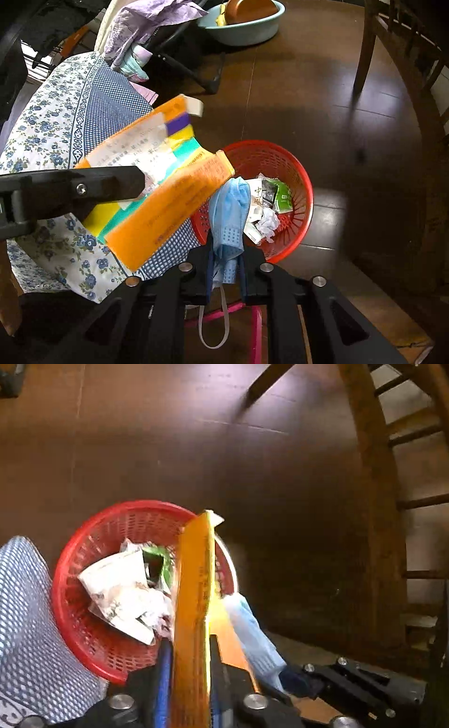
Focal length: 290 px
Q: Please identify which of the wooden chair at [410, 470] and the flat orange carton at [194, 611] is nearest the camera.
A. the flat orange carton
B. the wooden chair
A: A.
Q: If I'm looking through this camera, how far away is the mask at [254, 634]?
A. 24 inches
B. 7 inches
C. 46 inches
D. 13 inches
A: B.
Q: What's the range from the camera to pixel [291, 561]?
A. 43 inches
B. 24 inches
C. 7 inches
D. 13 inches
A: B.
Q: What's the camera's distance to pixel [301, 453]?
A. 47 inches
B. 25 inches
A: B.
Q: Depth reading at pixel [204, 576]?
A. 4 inches
B. 9 inches
A: A.
Q: In this picture, how far from the camera is pixel [173, 385]?
A. 8 inches
B. 5 inches
C. 13 inches
D. 21 inches
A: D.
Q: Please tell me the depth of pixel [178, 662] as seen from the camera.
A. 4 inches
B. 2 inches
A: A.
